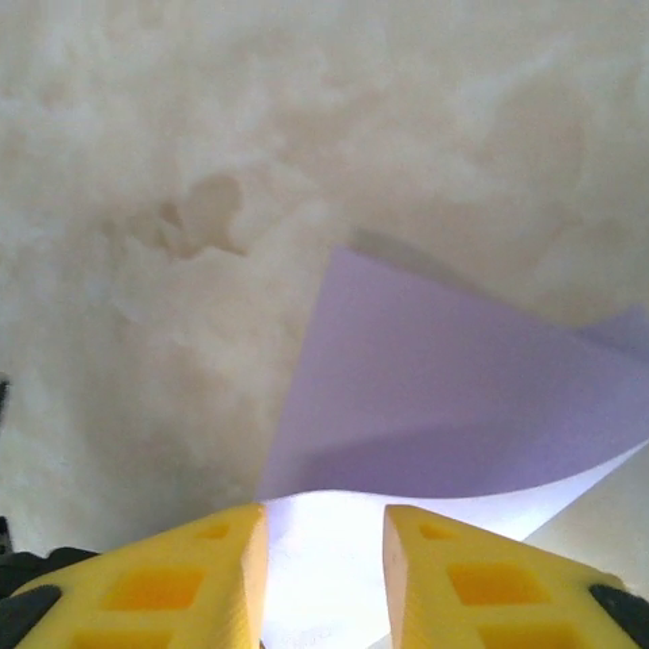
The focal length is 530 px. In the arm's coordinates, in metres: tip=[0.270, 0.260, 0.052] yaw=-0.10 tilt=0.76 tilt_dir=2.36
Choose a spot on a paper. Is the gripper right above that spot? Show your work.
Paper: at (438, 399)
Spot straight below the gripper: (430, 477)
Gap right in the image ≈ 0.002 m
Gap up in the image ≈ 0.019 m
Image right, in the arm's axes = (cos(yaw), sin(yaw)) = (cos(-0.10), sin(-0.10)) = (0.995, -0.100)
Image up, in the arm's axes = (-sin(yaw), cos(yaw)) = (0.100, 0.995)
Move = gap right * image right + gap up * image up = 0.002 * (0.995, -0.100) + 0.019 * (0.100, 0.995) = (0.004, 0.019) m
Target = tip + move = (0.270, 0.260) + (0.004, 0.019) = (0.274, 0.279) m
Length of the move = sqrt(0.004^2 + 0.019^2) = 0.019 m
Lined up (within 0.02 m)? 0.019 < 0.02, so yes
